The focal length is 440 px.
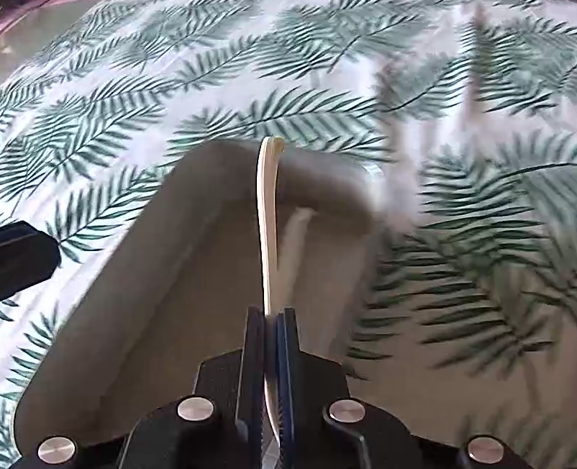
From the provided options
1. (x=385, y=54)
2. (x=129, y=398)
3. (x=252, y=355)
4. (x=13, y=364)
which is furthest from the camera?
(x=385, y=54)

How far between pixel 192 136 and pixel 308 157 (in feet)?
0.477

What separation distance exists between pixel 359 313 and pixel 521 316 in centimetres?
9.0

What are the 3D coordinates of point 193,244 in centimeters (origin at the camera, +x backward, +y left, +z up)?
(-27.6, 6.0, -0.6)

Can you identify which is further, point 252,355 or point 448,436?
point 448,436

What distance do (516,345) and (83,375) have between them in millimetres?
226

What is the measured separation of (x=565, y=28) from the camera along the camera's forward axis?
1.236 feet

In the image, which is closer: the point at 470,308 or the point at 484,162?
the point at 470,308

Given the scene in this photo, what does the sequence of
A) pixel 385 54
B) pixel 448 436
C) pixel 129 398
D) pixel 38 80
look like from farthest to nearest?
1. pixel 38 80
2. pixel 385 54
3. pixel 129 398
4. pixel 448 436

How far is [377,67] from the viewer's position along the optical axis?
0.369 m

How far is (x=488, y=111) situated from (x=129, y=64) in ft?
1.265

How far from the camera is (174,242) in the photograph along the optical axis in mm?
259

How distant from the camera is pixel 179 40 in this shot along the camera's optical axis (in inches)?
18.73

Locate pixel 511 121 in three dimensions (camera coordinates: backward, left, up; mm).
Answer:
(-303, -172, 84)

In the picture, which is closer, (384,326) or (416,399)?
(416,399)

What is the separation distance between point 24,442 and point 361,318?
0.597 feet

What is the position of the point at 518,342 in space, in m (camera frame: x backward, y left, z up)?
(-0.206, -0.120, -0.058)

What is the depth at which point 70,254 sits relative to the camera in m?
0.297

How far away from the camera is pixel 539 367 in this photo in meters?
0.195

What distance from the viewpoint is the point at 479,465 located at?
0.063m

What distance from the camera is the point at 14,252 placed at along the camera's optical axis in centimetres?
13.3

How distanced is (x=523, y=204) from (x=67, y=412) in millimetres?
294

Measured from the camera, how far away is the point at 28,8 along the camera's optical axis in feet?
3.748
